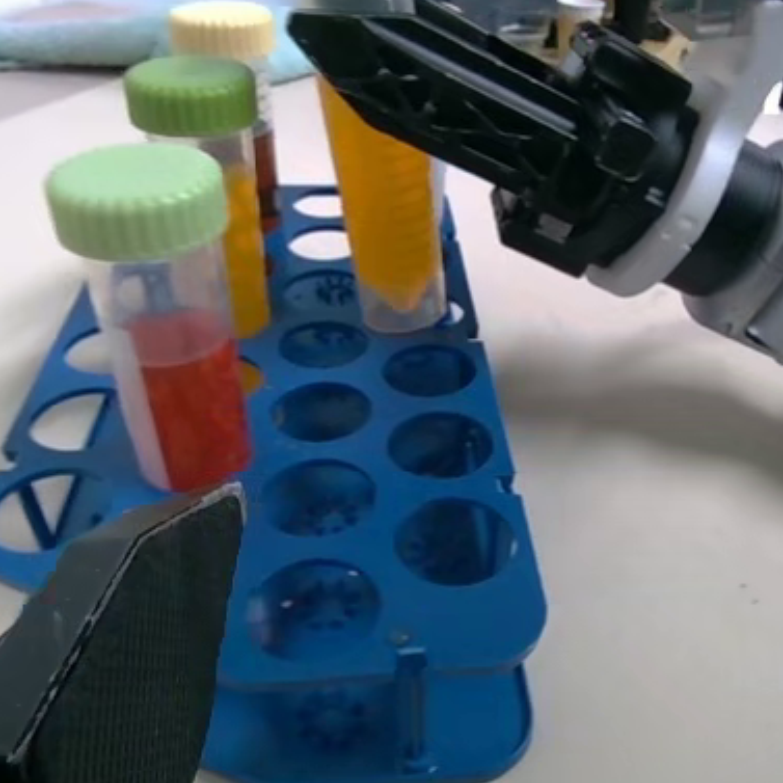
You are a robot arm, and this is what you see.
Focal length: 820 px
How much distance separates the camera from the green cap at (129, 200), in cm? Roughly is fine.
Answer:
I'd estimate 17 cm.
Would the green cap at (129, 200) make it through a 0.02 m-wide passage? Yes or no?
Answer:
no
